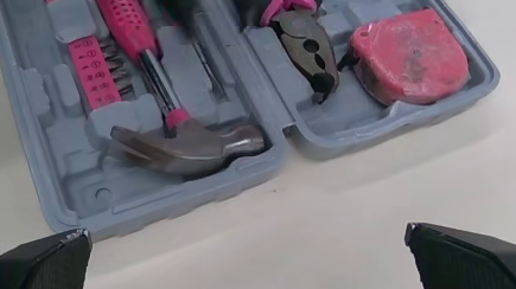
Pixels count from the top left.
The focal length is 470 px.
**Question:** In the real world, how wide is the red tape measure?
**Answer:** approx. 5.9cm

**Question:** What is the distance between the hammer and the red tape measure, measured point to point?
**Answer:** approx. 13.8cm

